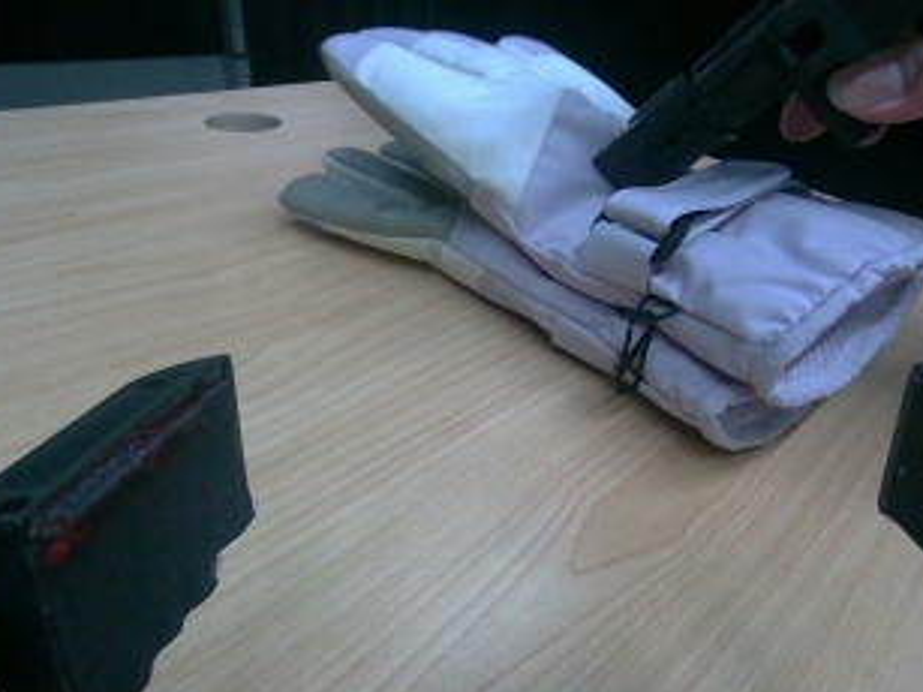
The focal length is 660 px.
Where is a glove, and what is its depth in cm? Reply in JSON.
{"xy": [774, 275], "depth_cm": 18.5}
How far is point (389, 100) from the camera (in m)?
0.261
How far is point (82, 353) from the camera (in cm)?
21.3
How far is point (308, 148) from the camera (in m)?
0.415
